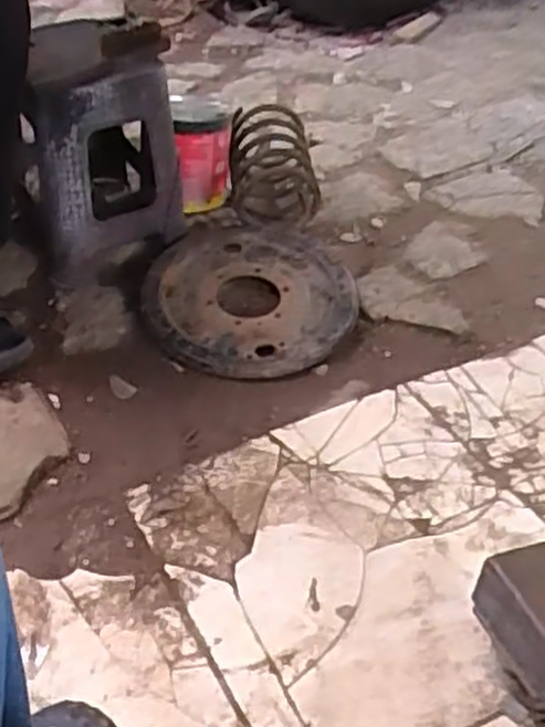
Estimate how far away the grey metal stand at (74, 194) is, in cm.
120.9
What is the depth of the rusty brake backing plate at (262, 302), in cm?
120.0
